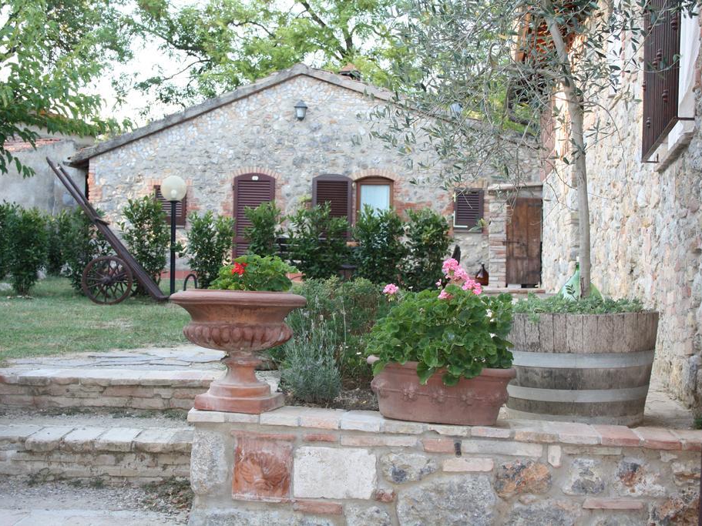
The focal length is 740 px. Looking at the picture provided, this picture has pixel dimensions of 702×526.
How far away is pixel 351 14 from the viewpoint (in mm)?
20986

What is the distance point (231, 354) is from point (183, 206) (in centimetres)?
1224

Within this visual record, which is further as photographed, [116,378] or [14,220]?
[14,220]

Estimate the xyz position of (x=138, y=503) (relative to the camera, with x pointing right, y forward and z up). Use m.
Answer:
(-1.05, 3.65, -1.19)

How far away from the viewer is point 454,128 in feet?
12.0

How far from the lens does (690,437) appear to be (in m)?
2.79

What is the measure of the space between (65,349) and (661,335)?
14.4 feet

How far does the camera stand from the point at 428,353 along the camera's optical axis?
2.78 metres

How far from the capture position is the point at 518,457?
2837 millimetres

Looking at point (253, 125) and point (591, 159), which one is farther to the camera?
point (253, 125)

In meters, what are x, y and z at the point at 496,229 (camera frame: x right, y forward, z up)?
(2.24, 11.40, 0.52)

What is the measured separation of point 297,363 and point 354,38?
755 inches

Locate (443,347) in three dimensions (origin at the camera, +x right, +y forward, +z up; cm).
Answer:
(35, 277, -32)

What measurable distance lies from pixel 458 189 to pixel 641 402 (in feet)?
4.72

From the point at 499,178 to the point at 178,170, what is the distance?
1191cm

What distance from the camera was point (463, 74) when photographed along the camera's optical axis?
3.64 metres

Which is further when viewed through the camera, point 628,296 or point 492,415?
point 628,296

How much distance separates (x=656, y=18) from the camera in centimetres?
313

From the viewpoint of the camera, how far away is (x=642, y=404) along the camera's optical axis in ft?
10.0

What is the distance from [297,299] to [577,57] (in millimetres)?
1864

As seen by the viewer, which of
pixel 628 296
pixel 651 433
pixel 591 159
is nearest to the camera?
pixel 651 433

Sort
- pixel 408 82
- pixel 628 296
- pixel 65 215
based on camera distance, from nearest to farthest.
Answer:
pixel 408 82 → pixel 628 296 → pixel 65 215

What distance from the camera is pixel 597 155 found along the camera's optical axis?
6736mm
